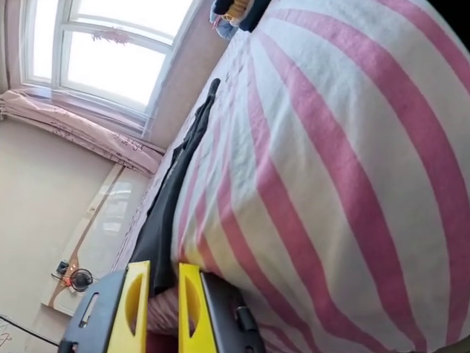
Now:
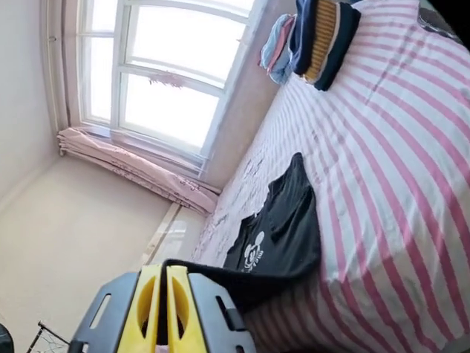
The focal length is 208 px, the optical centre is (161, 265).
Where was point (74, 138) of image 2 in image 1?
[14, 101]
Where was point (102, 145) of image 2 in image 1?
[42, 106]
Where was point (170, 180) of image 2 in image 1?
[112, 140]
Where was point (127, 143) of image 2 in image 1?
[68, 102]
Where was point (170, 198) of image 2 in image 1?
[112, 158]
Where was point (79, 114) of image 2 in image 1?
[19, 75]
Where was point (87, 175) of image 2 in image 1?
[26, 138]
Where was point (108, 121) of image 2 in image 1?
[49, 81]
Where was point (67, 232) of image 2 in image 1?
[5, 202]
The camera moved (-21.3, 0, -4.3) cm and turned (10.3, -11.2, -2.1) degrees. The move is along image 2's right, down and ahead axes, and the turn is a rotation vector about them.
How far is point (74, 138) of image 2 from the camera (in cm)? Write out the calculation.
Match in image 1: (14, 101)
Lens distortion: too large to triangulate
Estimated depth ≈ 280.8 cm
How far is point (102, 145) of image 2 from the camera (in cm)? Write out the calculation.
Match in image 1: (42, 106)
Lens distortion: too large to triangulate
Estimated depth ≈ 276.7 cm
